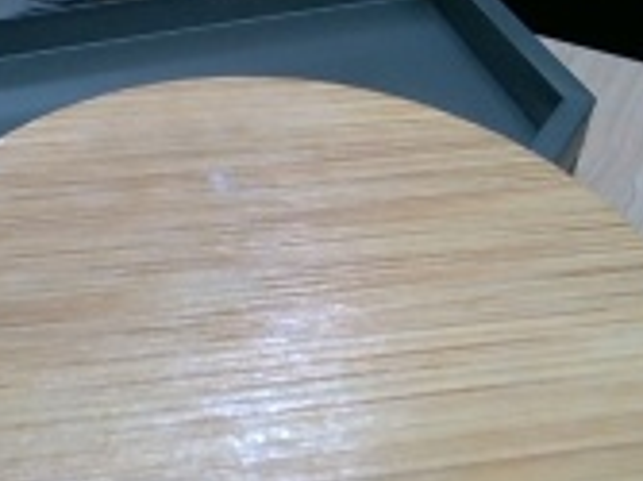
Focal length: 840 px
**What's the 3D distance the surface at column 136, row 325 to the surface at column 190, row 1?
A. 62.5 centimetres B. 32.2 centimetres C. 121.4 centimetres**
B.

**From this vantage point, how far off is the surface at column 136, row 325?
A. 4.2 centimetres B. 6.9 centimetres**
B.

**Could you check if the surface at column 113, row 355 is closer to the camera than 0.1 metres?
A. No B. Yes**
B.

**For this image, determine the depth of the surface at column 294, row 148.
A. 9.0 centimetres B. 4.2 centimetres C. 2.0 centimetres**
A.

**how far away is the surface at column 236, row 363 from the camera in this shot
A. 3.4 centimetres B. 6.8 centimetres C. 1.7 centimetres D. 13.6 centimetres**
B.

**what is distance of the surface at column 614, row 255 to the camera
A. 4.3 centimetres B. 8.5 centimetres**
B.

